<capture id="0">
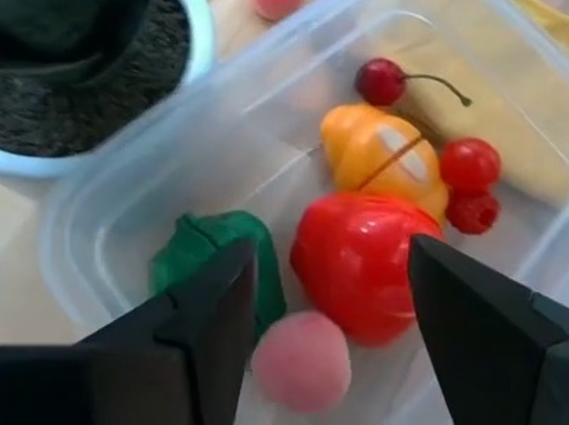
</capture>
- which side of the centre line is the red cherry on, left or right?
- right
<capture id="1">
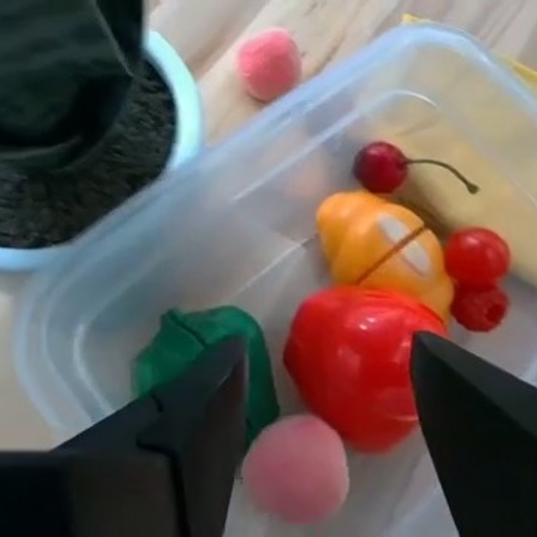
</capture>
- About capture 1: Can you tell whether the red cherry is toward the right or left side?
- right
